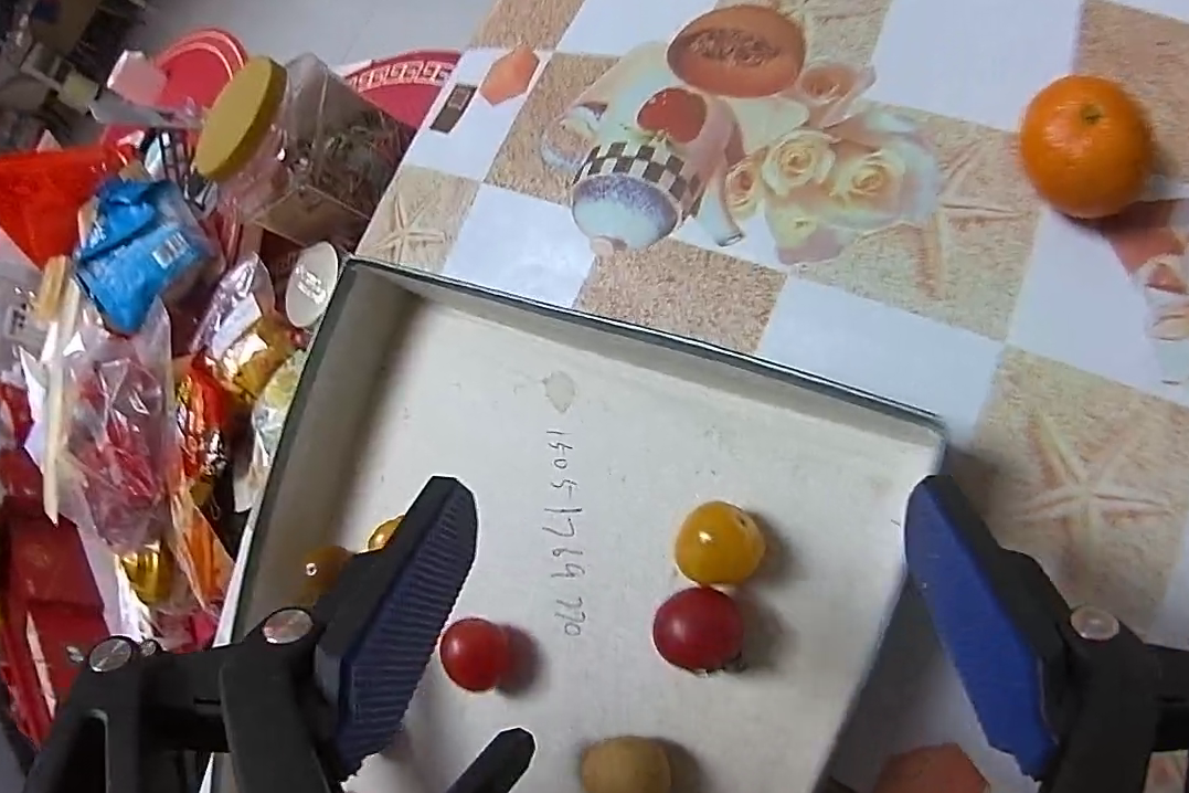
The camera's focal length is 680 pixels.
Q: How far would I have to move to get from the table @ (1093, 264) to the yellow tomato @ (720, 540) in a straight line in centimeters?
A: 12.5 centimetres
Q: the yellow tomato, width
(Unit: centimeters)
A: 2.3 centimetres
